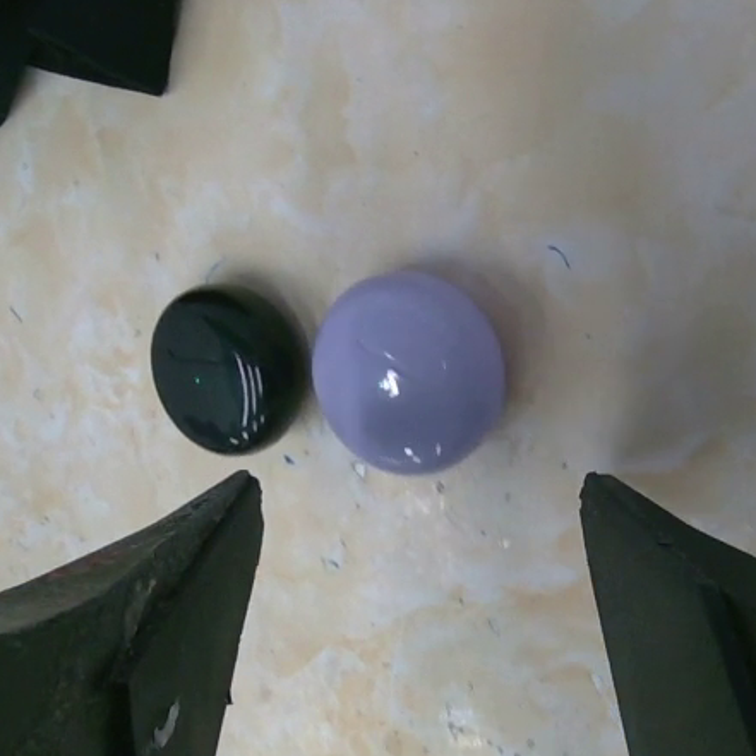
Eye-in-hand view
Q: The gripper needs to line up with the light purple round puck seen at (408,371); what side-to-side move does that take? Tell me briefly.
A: Something like 0.4cm left.
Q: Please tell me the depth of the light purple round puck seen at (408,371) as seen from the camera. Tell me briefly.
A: I'd estimate 14.9cm.
